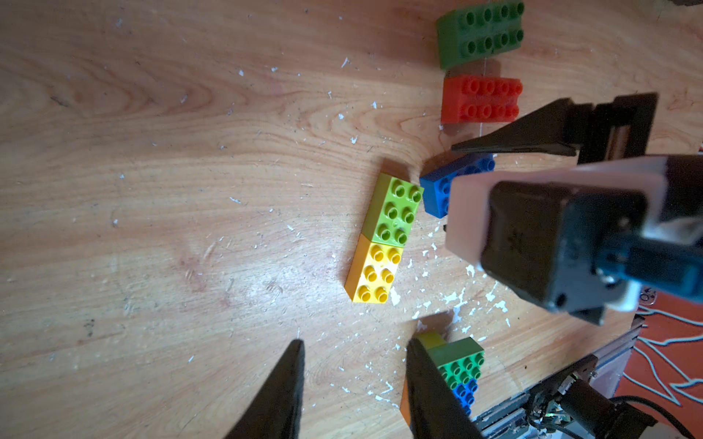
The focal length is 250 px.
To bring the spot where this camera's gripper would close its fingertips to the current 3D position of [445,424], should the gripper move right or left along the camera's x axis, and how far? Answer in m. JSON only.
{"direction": "right", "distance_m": 0.022}

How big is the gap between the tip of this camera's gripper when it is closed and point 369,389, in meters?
0.201

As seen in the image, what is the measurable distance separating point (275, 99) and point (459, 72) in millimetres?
147

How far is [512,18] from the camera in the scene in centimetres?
18.0

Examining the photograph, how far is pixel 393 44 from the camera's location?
17.2 cm

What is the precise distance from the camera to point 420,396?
0.246 ft

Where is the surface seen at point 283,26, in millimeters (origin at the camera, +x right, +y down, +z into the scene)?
(-41, -102, 143)

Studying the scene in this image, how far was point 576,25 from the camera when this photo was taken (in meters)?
0.235

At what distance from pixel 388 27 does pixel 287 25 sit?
68 mm

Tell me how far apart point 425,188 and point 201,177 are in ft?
0.536

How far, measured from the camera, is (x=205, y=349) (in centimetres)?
17.5

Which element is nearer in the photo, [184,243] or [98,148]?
[98,148]

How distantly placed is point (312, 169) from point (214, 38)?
85mm

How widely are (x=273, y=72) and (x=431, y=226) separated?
6.75 inches

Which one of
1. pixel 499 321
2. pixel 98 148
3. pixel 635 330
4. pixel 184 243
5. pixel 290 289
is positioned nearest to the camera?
pixel 98 148

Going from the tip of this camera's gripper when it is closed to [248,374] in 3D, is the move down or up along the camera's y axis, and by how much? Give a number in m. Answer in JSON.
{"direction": "down", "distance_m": 0.069}

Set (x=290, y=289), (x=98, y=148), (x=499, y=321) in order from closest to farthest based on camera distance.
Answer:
(x=98, y=148), (x=290, y=289), (x=499, y=321)

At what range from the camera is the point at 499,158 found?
0.794 ft

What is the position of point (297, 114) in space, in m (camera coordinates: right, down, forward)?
(-0.037, -0.060, 0.159)

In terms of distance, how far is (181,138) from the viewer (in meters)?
0.138

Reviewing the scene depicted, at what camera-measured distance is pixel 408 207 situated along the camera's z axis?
0.623 feet

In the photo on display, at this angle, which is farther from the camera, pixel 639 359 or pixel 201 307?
pixel 639 359

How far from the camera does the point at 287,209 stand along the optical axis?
0.567 ft

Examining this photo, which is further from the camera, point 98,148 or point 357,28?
point 357,28

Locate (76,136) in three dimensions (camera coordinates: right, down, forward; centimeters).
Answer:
(-13.8, -3.6, 12.1)

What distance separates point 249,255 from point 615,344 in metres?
0.762

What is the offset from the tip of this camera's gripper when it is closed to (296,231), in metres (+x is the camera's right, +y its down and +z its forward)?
(-0.043, -0.038, 0.085)
